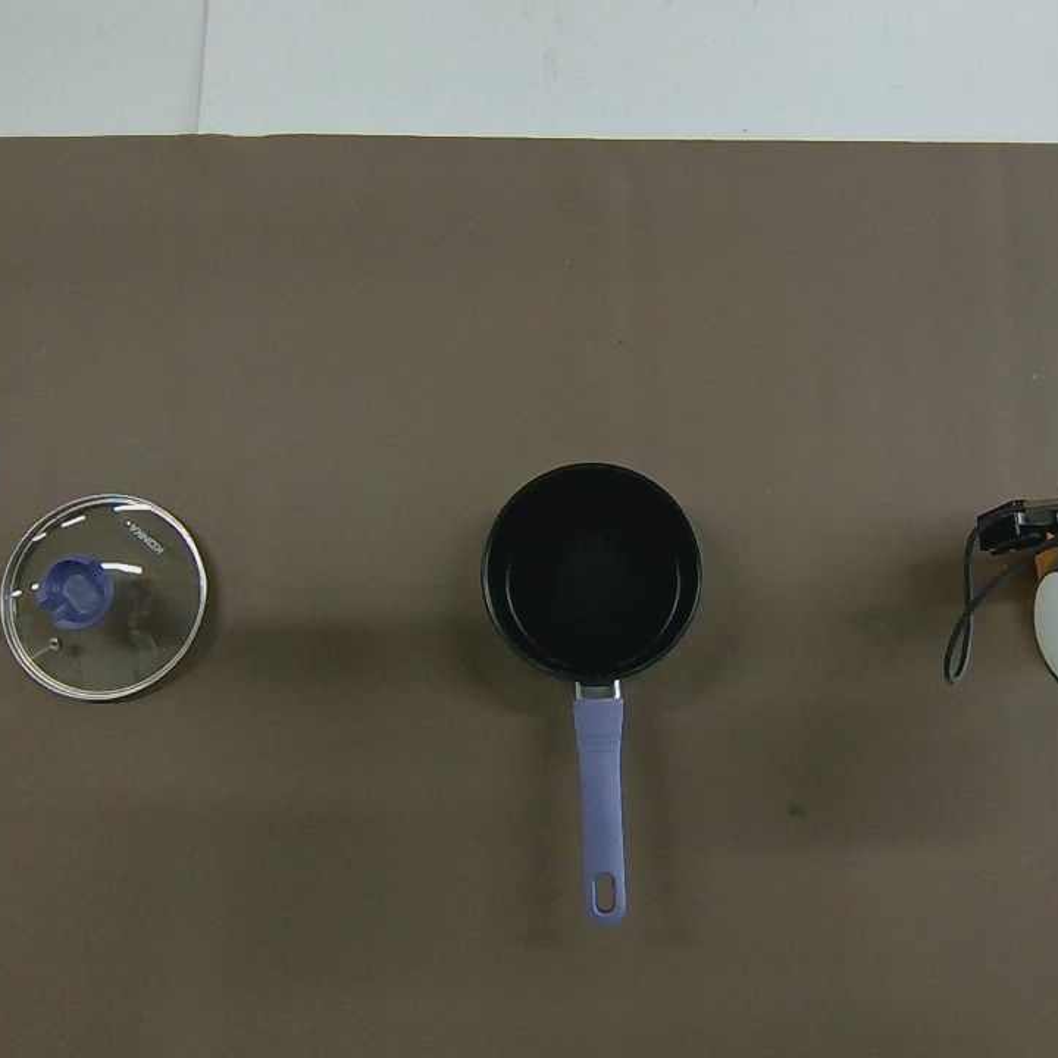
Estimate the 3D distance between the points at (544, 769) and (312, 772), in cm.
19.6
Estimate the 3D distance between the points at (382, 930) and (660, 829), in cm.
24.2
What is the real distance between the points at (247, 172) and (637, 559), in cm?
50.2
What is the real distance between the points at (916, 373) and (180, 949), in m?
0.790
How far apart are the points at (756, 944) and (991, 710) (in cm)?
27.9
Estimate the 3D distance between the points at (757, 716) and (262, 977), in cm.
46.0
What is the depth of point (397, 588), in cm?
87.1
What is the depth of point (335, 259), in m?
0.910
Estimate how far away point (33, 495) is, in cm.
87.7
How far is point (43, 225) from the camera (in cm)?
92.1
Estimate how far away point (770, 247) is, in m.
0.922
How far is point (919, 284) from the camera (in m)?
0.922
